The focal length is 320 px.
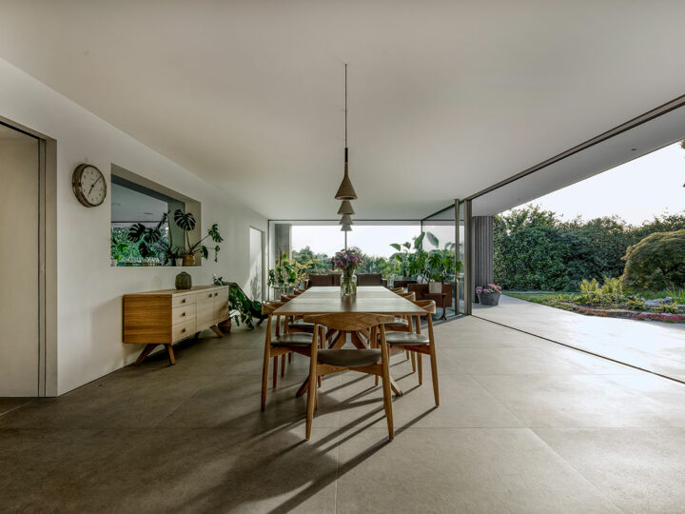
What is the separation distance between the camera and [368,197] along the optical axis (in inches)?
274

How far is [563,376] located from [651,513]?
71.6 inches

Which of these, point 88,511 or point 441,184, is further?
point 441,184

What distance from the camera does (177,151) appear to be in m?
4.12

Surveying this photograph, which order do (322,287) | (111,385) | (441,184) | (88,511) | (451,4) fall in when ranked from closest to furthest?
(88,511) → (451,4) → (111,385) → (322,287) → (441,184)

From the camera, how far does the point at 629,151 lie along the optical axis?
4038 millimetres

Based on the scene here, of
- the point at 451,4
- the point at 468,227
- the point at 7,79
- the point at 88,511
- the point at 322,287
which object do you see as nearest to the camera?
the point at 88,511

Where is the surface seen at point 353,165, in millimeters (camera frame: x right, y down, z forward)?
(162, -1342, 4651)

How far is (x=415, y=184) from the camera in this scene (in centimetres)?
578

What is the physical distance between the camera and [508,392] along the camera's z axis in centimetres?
262

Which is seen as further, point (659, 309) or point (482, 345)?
point (659, 309)

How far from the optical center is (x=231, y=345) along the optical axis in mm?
4430

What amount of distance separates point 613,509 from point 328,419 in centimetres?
153

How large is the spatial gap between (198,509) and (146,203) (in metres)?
5.92

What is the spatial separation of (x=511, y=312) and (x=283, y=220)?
276 inches

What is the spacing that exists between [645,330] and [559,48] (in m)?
4.98

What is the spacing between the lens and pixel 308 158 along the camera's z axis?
439 cm

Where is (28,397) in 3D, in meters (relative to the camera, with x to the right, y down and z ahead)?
(-2.59, 1.16, 2.66)

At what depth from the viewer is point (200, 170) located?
4.94m

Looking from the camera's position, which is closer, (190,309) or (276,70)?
(276,70)

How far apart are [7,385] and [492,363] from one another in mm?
4455

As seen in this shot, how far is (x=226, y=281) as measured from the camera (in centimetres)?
641

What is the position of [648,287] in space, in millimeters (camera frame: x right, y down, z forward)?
(6286, 637, 6439)
